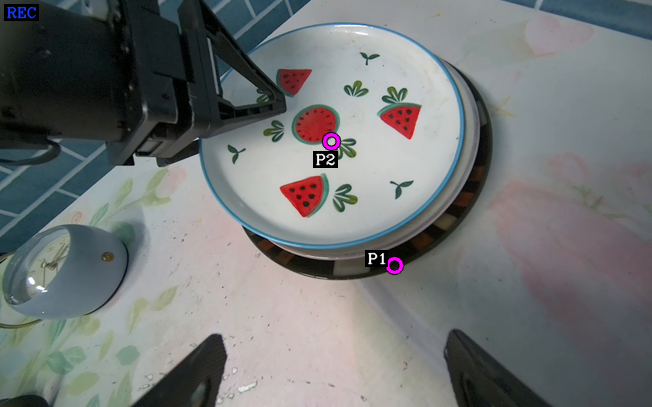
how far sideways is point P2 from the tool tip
right 3 millimetres
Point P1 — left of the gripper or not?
no
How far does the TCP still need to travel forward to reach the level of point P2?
141 millimetres
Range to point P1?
153 millimetres
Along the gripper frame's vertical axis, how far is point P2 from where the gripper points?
up 50 millimetres
